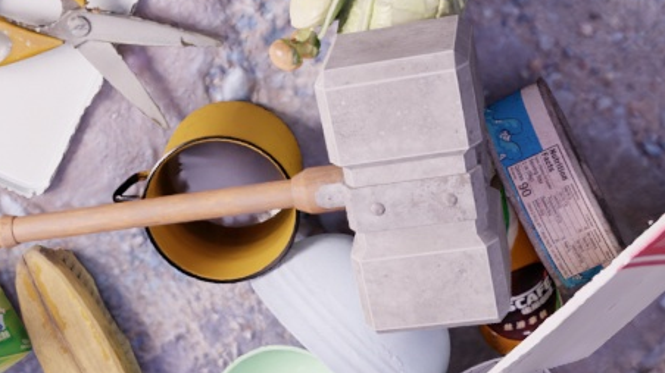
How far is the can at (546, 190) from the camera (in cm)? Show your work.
Endpoints: (506, 95), (592, 278)
Actual size ≈ 12.7 cm
Size in pixels = sqrt((592 - 506)^2 + (278 - 95)^2) = 202 px
Focal length ≈ 1350 px
Depth = focal length * actual size / size in pixels = 1350 * 12.7 / 202 = 84.9 cm
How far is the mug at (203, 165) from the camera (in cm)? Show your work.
Endpoints: (290, 128), (163, 259)
Actual size ≈ 12.2 cm
Size in pixels = sqrt((290 - 163)^2 + (259 - 128)^2) = 182 px
Depth = focal length * actual size / size in pixels = 1350 * 12.2 / 182 = 90.5 cm
